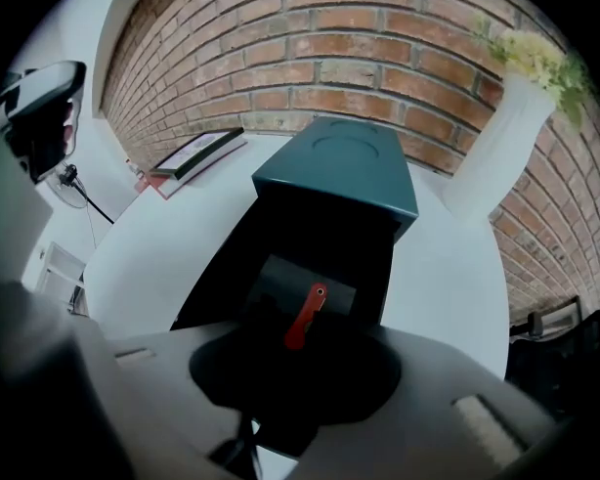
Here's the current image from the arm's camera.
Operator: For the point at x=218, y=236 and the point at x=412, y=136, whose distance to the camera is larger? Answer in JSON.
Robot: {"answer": "point at x=412, y=136"}
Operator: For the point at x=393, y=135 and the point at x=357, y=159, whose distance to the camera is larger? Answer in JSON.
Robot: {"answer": "point at x=393, y=135"}
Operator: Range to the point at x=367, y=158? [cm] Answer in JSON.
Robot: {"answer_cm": 13.9}
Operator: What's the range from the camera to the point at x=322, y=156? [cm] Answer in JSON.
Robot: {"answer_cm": 14.2}
